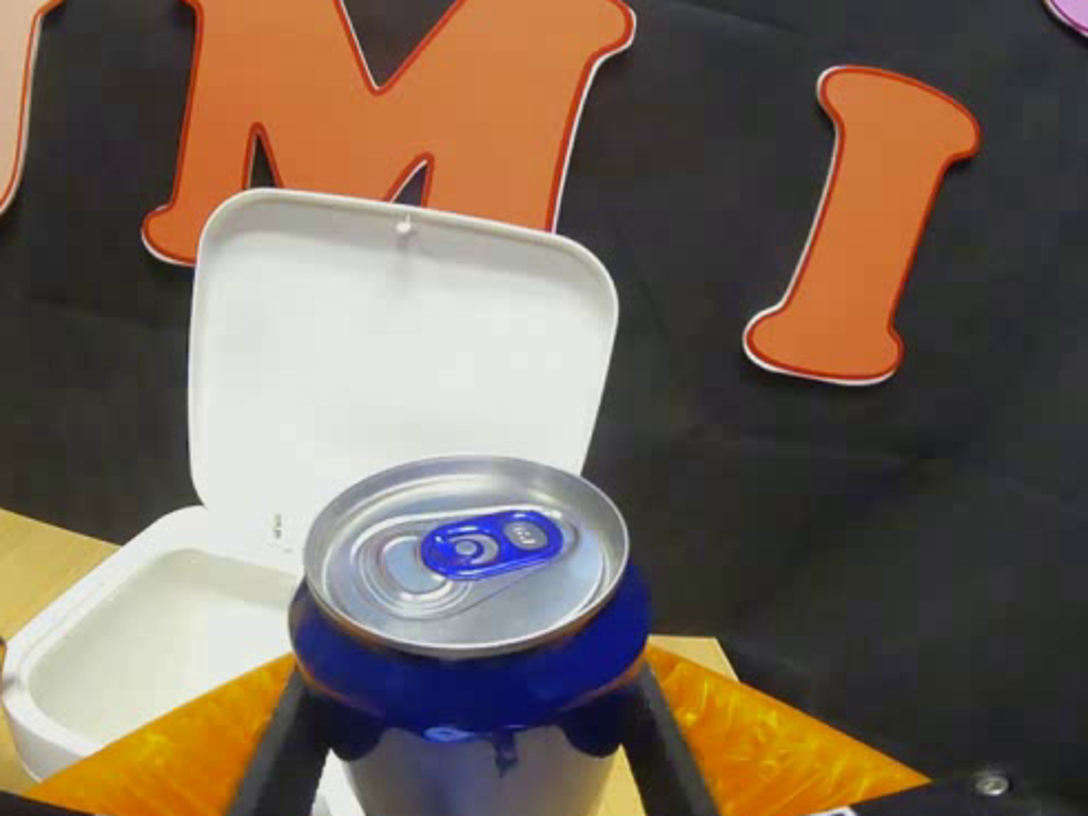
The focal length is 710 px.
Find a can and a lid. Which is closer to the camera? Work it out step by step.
Can: pixel (470, 608), depth ≈ 10.4 cm
Lid: pixel (402, 327), depth ≈ 30.4 cm
Depths: 10.4 < 30.4
Answer: can
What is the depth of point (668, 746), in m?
0.10
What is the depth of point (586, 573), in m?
0.11
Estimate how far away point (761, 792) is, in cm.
7.9
